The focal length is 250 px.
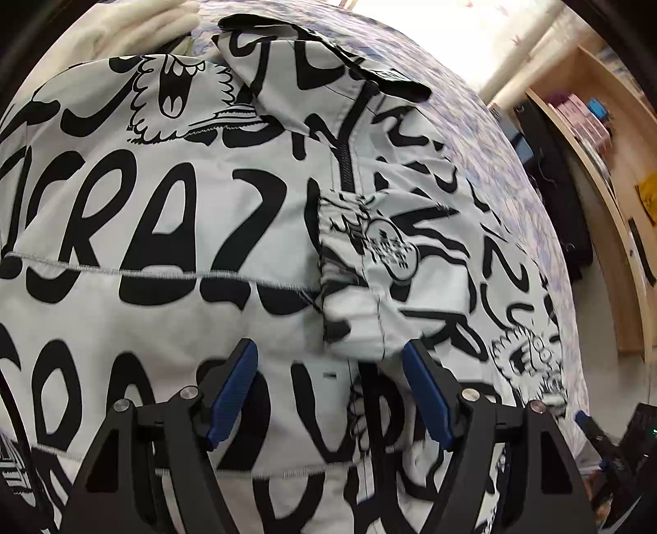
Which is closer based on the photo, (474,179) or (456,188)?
(456,188)

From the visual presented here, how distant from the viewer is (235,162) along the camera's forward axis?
0.156 metres

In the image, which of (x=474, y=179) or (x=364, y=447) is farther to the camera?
(x=474, y=179)

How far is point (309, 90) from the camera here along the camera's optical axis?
174 millimetres

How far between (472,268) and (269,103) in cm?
23.5

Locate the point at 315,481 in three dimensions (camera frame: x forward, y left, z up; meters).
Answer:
(0.101, 0.006, -0.106)

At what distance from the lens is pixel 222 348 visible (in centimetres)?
11.5

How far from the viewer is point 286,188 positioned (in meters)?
0.166

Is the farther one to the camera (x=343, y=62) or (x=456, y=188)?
(x=456, y=188)

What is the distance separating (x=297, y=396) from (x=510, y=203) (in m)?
0.466

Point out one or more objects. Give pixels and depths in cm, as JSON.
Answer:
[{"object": "bed", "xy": [492, 156], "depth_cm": 39.9}, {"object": "jacket", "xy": [164, 246], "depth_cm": 12.0}]

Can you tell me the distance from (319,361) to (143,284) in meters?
0.105

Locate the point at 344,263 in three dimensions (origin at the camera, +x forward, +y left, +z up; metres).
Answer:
(0.139, -0.009, 0.008)

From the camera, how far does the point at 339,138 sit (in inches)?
8.06

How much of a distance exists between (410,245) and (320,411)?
128 millimetres

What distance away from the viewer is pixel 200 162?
146 millimetres

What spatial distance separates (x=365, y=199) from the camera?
18.0 centimetres

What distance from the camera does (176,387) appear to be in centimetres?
9.8
